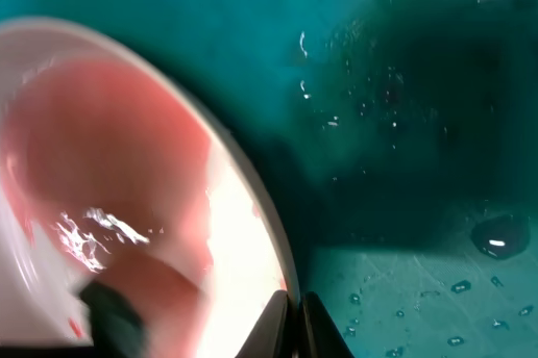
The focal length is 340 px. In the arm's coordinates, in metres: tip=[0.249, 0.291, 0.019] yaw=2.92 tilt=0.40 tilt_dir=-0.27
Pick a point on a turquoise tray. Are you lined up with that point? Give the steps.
Turquoise tray: at (464, 124)
Where the gripper would land: (322, 260)
Gap right in the picture ≈ 0.036 m
Gap up in the picture ≈ 0.051 m
Picture right, in the arm's axes = (cos(yaw), sin(yaw)) = (cos(2.92), sin(2.92)) = (-0.976, 0.220)
Picture up, in the arm's axes = (-sin(yaw), cos(yaw)) = (-0.220, -0.976)
Move = gap right × picture right + gap up × picture up = 0.036 × (-0.976, 0.220) + 0.051 × (-0.220, -0.976) = (-0.046, -0.042) m
Target = tip + move = (0.249, 0.291) + (-0.046, -0.042) = (0.203, 0.249) m
Distance to move = √((-0.046)² + (-0.042)²) = 0.062 m
Lined up (within 0.02 m)? 0.062 ≥ 0.02, so no
